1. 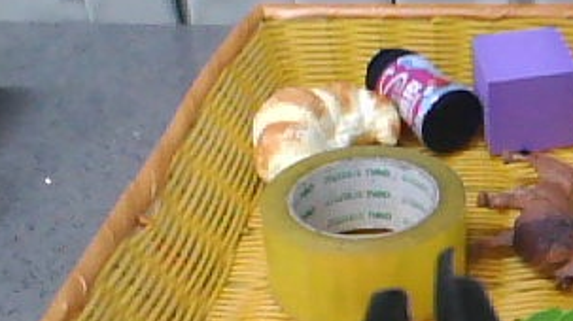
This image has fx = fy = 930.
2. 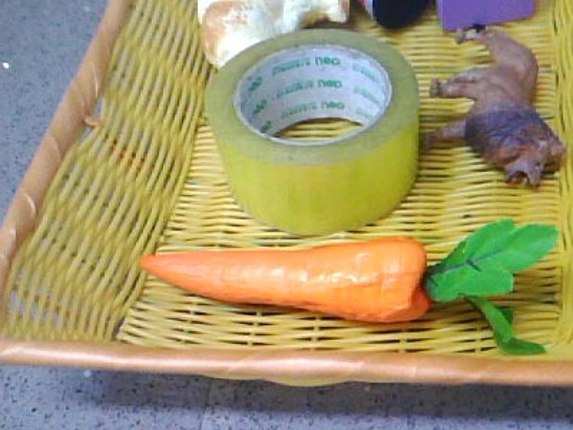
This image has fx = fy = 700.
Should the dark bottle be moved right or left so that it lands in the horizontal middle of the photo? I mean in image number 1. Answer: Left
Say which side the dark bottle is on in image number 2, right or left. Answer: Right
